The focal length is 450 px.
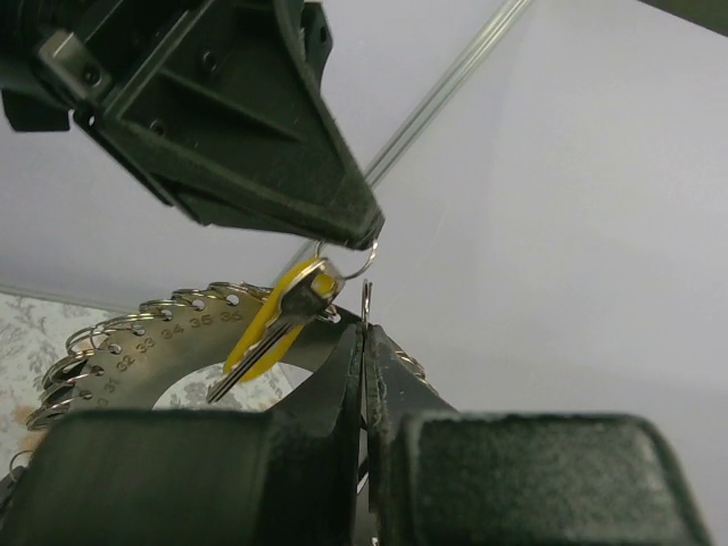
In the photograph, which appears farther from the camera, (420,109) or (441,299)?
(420,109)

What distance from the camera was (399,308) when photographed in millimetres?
836

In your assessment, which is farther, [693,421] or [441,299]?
[441,299]

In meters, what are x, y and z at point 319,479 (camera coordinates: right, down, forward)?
(-0.005, 0.022, 0.048)

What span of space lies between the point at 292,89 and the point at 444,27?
783 mm

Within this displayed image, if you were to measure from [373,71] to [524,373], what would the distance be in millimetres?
567

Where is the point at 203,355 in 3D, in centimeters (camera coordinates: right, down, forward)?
(-5.8, 2.7, 15.7)

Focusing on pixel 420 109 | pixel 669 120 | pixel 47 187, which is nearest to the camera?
pixel 47 187

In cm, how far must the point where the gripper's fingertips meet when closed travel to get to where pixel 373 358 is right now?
3.9

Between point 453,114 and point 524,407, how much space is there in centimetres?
55.5

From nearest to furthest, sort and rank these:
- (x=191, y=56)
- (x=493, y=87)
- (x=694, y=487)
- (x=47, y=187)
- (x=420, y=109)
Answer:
(x=191, y=56)
(x=694, y=487)
(x=47, y=187)
(x=493, y=87)
(x=420, y=109)

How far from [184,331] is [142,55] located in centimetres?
9.0

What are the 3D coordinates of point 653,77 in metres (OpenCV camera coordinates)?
(0.443, -0.311, 0.683)

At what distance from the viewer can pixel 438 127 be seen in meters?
0.88

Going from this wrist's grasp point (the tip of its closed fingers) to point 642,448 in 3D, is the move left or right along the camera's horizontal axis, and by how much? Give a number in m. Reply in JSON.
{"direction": "right", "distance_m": 0.021}

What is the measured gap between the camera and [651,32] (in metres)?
0.70

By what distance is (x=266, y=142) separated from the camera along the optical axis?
0.13 meters

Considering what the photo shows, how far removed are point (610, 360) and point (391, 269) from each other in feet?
1.32

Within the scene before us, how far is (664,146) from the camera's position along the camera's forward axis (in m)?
0.65

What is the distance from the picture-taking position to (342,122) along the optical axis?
31.80 inches

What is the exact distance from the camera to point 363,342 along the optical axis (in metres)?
0.13

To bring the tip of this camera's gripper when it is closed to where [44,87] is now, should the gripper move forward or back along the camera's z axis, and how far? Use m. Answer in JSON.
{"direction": "forward", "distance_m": 0.030}

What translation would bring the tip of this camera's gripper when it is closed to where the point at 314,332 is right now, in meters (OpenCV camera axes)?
(-0.018, 0.000, 0.004)

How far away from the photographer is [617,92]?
27.88 inches

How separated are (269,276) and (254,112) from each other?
0.85 m

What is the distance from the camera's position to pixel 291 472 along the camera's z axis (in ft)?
0.12
